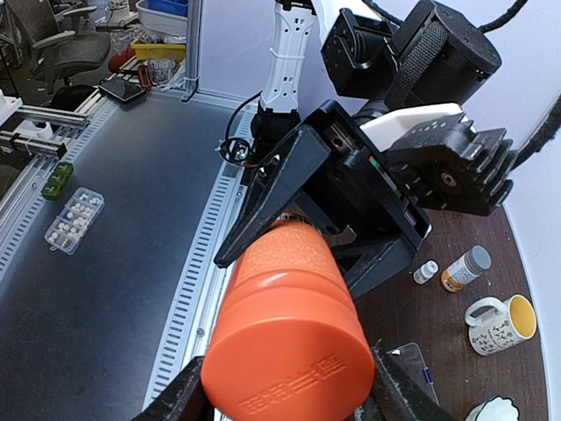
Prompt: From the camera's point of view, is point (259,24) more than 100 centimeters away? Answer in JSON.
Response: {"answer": false}

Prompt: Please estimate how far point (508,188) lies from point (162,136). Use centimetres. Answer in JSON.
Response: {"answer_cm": 67.8}

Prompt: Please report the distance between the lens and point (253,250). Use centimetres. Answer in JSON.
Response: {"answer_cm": 12.7}

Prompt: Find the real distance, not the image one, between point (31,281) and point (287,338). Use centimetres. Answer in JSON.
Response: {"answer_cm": 53.5}

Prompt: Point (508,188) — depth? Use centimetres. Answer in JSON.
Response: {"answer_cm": 8.4}

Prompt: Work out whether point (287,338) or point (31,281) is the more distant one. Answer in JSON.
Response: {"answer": "point (31,281)"}

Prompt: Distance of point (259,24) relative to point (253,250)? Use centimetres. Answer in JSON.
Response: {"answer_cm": 66.5}

